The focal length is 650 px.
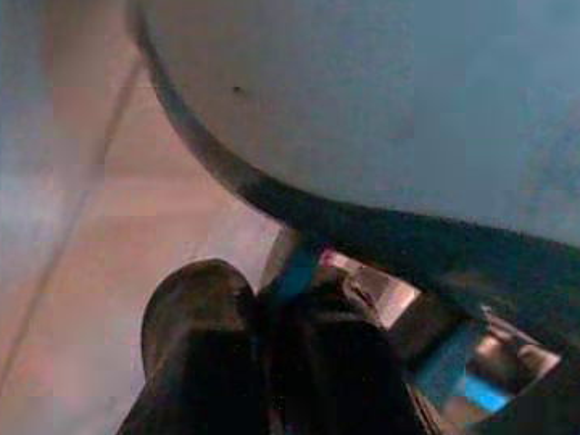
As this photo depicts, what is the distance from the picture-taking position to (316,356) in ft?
0.240

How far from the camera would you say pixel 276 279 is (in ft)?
0.292

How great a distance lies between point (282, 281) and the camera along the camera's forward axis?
0.088 meters

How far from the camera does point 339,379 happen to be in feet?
0.228

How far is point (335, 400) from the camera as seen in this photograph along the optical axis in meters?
0.067

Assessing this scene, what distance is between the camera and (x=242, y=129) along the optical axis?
7.0cm

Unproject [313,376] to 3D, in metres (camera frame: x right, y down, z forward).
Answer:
(0.002, 0.017, 0.071)

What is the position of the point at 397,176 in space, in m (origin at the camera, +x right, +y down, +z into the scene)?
(0.010, -0.004, 0.067)

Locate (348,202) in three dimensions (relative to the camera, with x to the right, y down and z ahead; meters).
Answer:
(0.006, -0.002, 0.069)

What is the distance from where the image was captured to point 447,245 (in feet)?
0.229

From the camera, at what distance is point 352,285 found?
0.092m

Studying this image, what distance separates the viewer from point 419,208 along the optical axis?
68mm
